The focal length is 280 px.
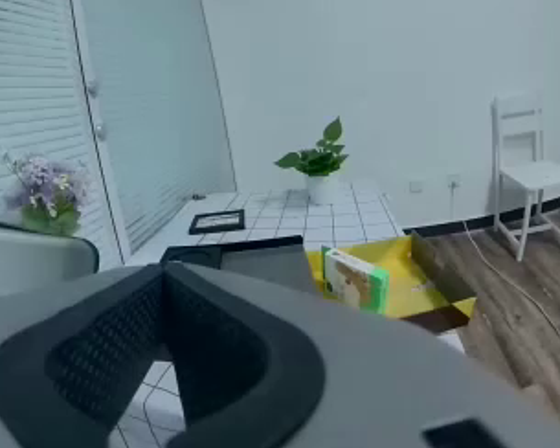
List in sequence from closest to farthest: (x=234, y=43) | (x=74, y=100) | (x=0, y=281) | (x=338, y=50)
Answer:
(x=0, y=281), (x=74, y=100), (x=234, y=43), (x=338, y=50)

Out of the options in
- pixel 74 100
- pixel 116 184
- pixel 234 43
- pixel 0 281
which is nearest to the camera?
pixel 0 281

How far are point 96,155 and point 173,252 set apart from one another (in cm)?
29.6

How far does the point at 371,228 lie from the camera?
0.699 m

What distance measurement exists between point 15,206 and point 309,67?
1.674m

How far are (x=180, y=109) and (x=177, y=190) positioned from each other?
0.336 m

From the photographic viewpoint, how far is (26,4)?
0.873 ft

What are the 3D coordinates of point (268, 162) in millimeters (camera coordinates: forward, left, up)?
(1728, 57, 370)

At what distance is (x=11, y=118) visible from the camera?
0.305m

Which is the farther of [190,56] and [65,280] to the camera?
[190,56]

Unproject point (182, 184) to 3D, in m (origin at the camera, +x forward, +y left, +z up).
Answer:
(1.006, 0.357, 0.138)

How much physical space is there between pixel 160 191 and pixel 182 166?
0.203 m

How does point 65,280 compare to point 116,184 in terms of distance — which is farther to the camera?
point 116,184

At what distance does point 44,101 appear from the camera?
0.369 m

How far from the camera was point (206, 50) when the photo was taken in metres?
1.315

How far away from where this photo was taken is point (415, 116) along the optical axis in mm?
1768

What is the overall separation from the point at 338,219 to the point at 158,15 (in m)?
0.968

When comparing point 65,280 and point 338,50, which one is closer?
point 65,280

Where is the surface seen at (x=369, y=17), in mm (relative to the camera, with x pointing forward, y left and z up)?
(1500, -667, 1193)

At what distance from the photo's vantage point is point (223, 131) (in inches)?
59.66

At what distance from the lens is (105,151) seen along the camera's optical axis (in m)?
0.545

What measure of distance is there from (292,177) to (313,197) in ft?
3.167

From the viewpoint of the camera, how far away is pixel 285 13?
141.0cm
